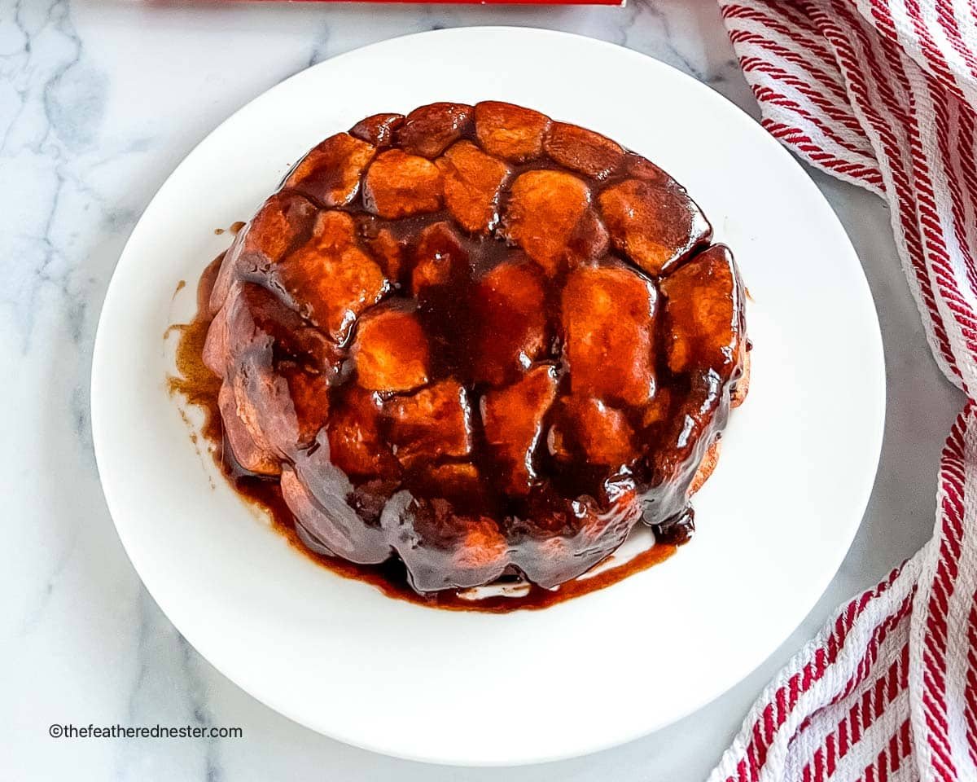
<question>Looking at this photo, what's the depth of the white ceramic plate, in mm?</question>
<answer>623 millimetres</answer>
<question>How far is the point at (x=847, y=300) away from the golden brown crust seen at (x=478, y=344), in mm?</question>
<answer>183 millimetres</answer>
<question>Can you estimate how far the plate rim seen at (x=459, y=758) is from the white ceramic plate seen at (x=561, y=644), in mm?</question>
<answer>62 millimetres</answer>
<question>is the golden brown crust further away than 300 millimetres from cam</question>
<answer>yes</answer>
<question>Which sits in front relative to the camera, the point at (x=435, y=327) or the point at (x=867, y=208)?</question>
<answer>the point at (x=435, y=327)</answer>
<question>how far the point at (x=381, y=463) from the point at (x=867, y=208)
Measure in mm.</question>
<answer>294 millimetres</answer>
<question>How far does the camera sit from the plate rim, in mm?</question>
<answer>605 millimetres</answer>
